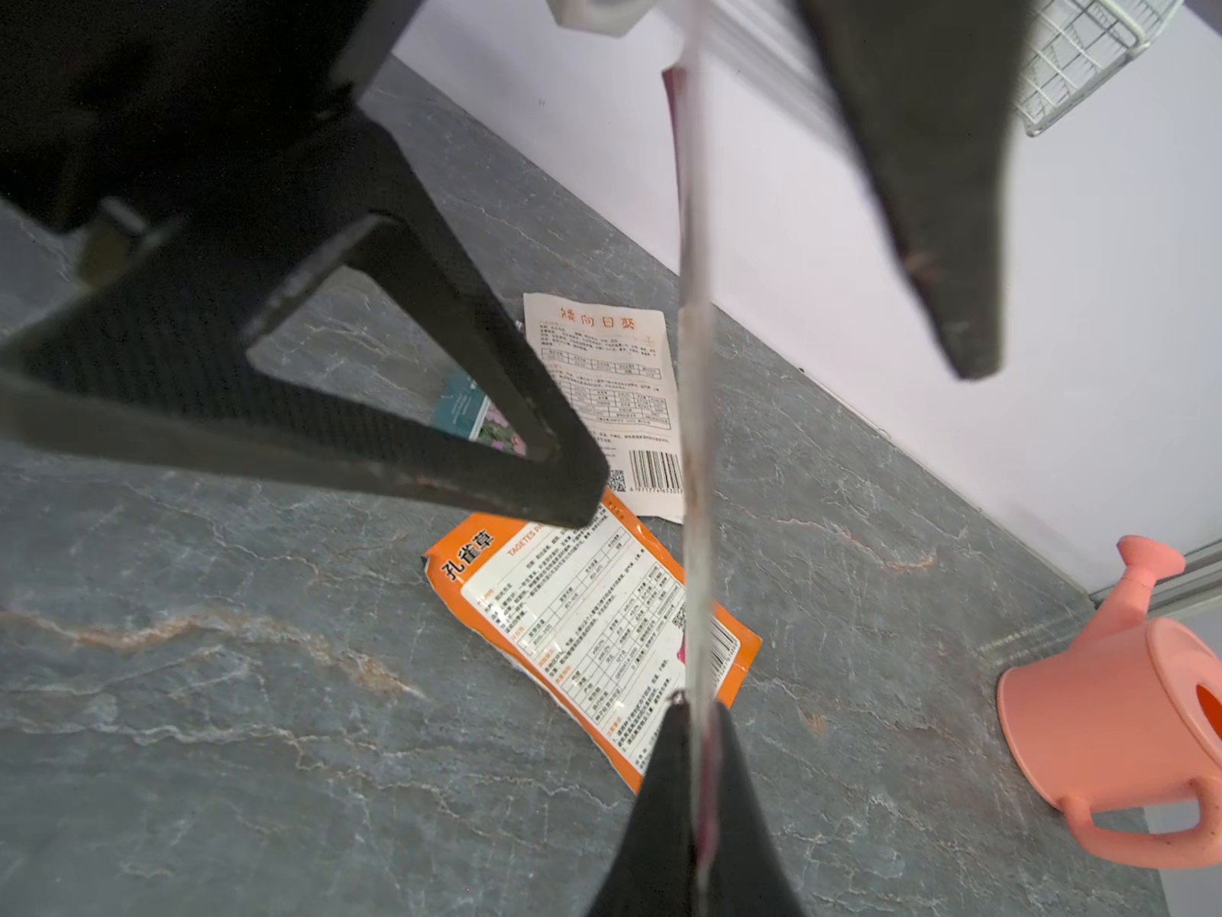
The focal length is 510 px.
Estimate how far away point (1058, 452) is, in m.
0.49
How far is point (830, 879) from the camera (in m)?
0.27
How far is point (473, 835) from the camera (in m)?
0.21
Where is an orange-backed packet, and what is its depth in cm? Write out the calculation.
Position in the image: (595, 633)
Edge pixels: (529, 674), (658, 542)
Size in the image = √((658 - 529)² + (674 - 542)²) = 185 px
Real size ≈ 10.2 cm
Depth = focal length · real size / size in the image = 510 · 10.2 / 185 = 28.1 cm
